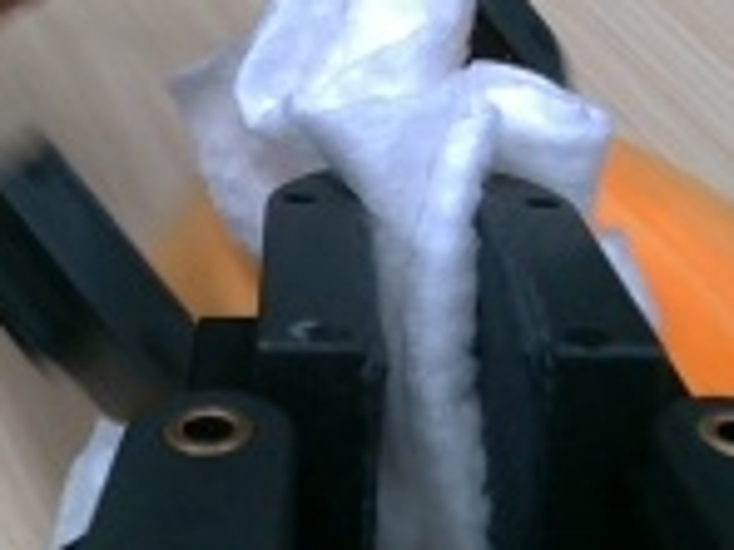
Q1. distance camera point x=324, y=403
1: 110 millimetres
2: 162 millimetres
3: 239 millimetres
4: 74 millimetres
A1. 4

Q2. If I'm looking through this camera, how far away is point x=141, y=165?
1: 276 millimetres
2: 580 millimetres
3: 131 millimetres
4: 1221 millimetres
A2. 1

Q3. How far is point x=577, y=156 located from point x=141, y=165?
1: 303 millimetres
2: 505 millimetres
3: 182 millimetres
A3. 3

Q4. Could you estimate how far point x=577, y=156 is from the camera?
1: 28 millimetres
2: 45 millimetres
3: 114 millimetres
4: 71 millimetres
A4. 3

Q5. Point x=200, y=507 and point x=374, y=220: distance?
1: 43 millimetres
2: 23 millimetres
A5. 1

Q6. How far from the camera would you say point x=200, y=507 is?
1: 62 millimetres
2: 30 millimetres
3: 129 millimetres
4: 266 millimetres
A6. 1

